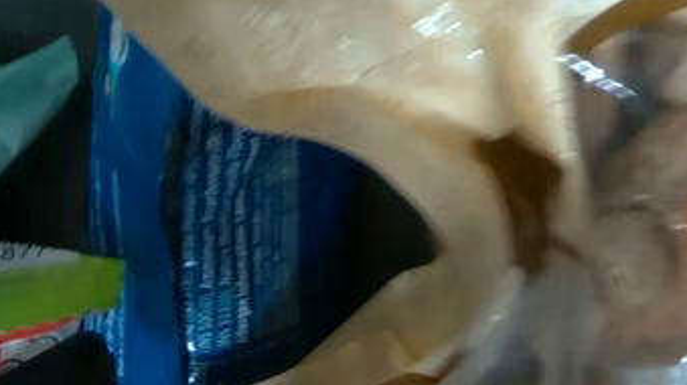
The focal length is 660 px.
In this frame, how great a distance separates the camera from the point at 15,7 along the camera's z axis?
5.46 inches

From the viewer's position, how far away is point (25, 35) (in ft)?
0.46

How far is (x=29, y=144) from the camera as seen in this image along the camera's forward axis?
148 millimetres

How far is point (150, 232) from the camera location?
109mm

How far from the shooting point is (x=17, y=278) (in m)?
0.12

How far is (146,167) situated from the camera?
105mm

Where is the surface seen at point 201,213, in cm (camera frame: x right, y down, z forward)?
(-2.2, 0.3, 10.8)

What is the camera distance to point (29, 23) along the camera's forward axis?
13.9 cm

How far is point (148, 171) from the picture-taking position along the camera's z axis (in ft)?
0.35

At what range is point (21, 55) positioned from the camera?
0.14m

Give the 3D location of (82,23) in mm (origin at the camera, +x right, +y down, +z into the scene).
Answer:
(-52, -34, 137)
